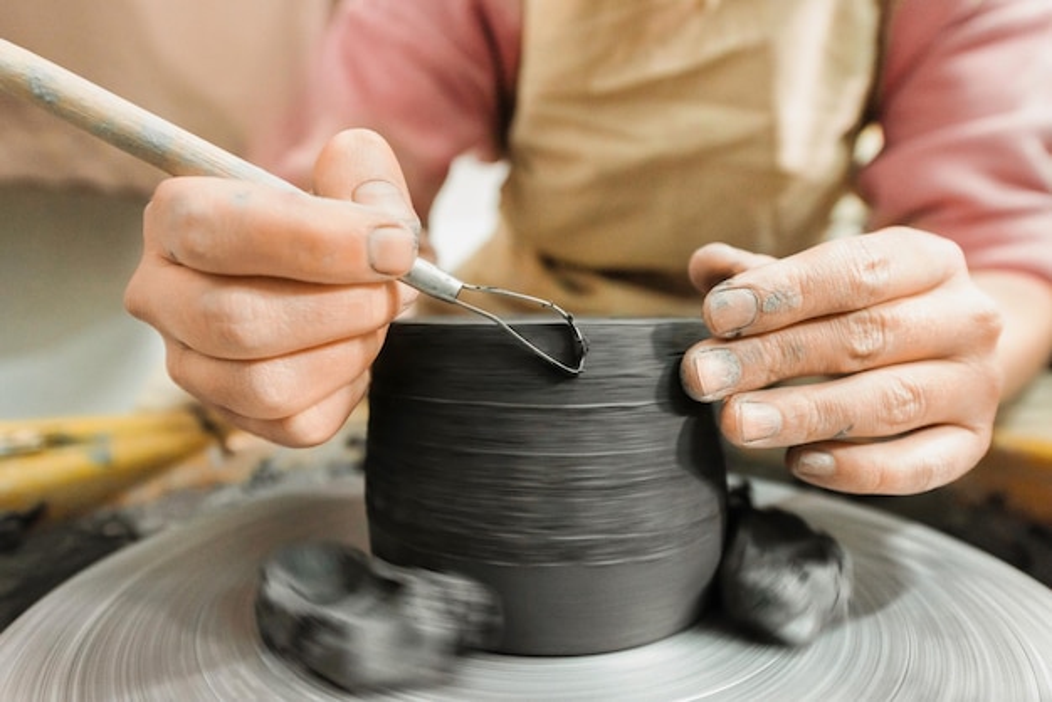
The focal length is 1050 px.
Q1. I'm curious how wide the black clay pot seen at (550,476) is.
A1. 4.4 inches.

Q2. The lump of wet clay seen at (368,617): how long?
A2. 2.8 inches.

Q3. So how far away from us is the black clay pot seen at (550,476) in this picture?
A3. 12.5 inches.

